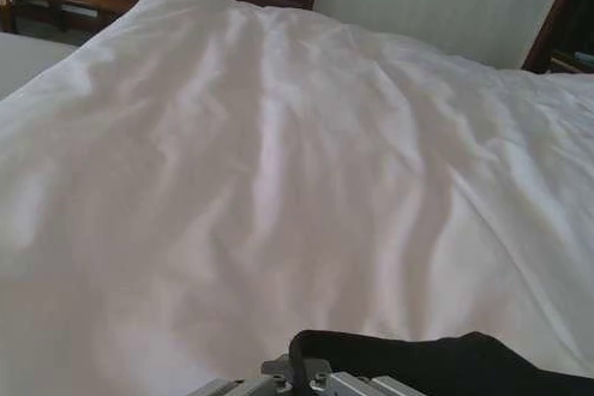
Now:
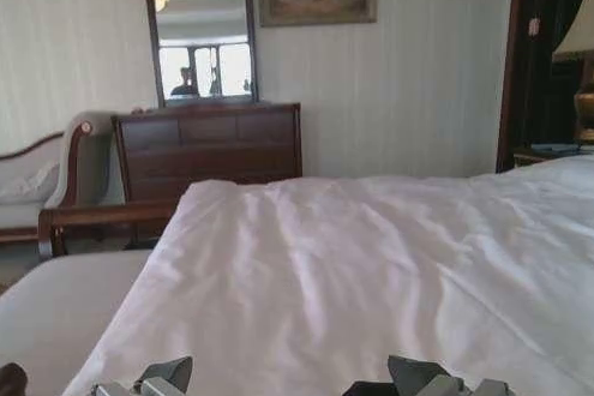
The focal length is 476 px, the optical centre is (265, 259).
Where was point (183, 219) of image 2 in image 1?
[137, 16]
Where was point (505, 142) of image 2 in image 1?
[544, 40]
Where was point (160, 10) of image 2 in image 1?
out of view
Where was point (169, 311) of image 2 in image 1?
[44, 138]
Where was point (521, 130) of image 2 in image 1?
[565, 32]
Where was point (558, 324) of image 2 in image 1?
out of view
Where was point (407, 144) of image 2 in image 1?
[437, 13]
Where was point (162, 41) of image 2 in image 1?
out of view
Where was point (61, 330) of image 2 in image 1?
out of view
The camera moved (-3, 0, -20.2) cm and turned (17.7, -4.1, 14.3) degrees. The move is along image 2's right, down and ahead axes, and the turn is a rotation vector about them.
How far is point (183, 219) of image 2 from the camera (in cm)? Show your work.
Match in image 1: (137, 16)
Lens distortion: small
Without the rotation = (137, 16) rotated by (-17.7, 4.1, -14.3) degrees = (150, 212)
Parallax in x = 150 - 183 = -33 px
Pixels from centre = 150 - 265 = -115 px
Depth = (focal length * move right - pixels from centre * move ahead) / parallax = (476 * (-3) - (-115) * (-20.2)) / (-33) = (-1428 - 2323) / (-33) = -3751 / (-33) = 113.7 cm
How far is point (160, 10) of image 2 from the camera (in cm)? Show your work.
Match in image 1: out of view, so can't triangulate
Depth by eye ~ 312.6 cm
